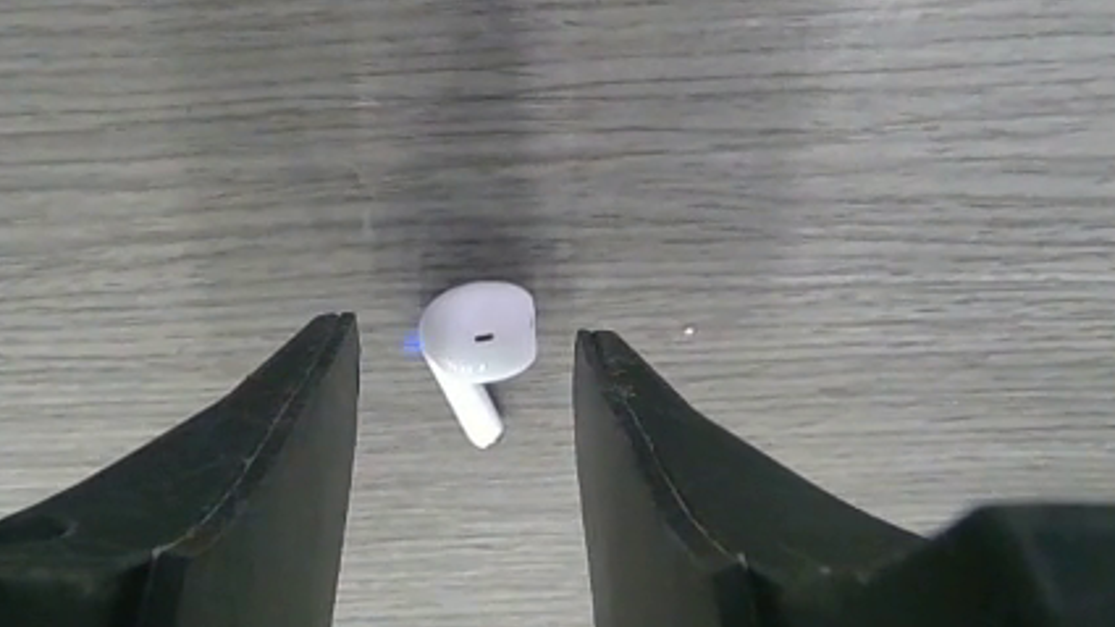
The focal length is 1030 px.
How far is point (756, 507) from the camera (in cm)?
8.3
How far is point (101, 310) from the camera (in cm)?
16.3
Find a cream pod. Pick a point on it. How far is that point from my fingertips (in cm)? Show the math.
Where the fingertips would meet: at (462, 359), depth ≈ 14.9 cm
Cream pod: at (481, 326), depth ≈ 14.9 cm
Ahead = object depth − fingertip depth = 14.9 − 14.9 = 0.0 cm
Right of the fingertips ≈ 0.3 cm
Down from the fingertips ≈ -0.5 cm
Total distance = √(ahead² + right² + down²) = √(0.0² + 0.3² + (-0.5)²) = 0.6 cm
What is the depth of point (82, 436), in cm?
17.5
